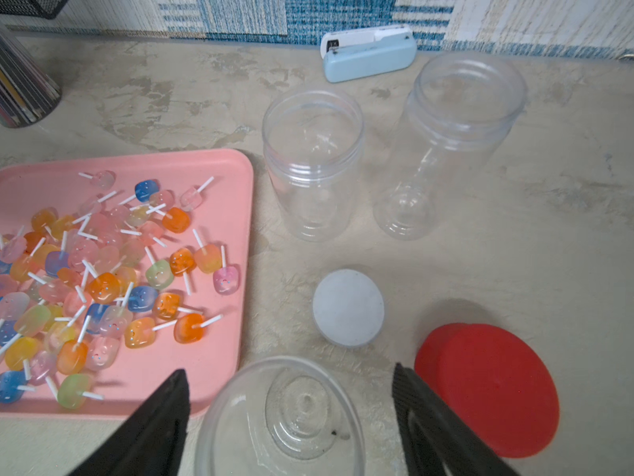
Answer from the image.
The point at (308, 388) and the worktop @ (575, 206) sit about 27 cm from each other.
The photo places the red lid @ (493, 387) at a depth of 17 cm.
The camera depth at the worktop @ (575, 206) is 25 cm.
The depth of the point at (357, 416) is 19 cm.
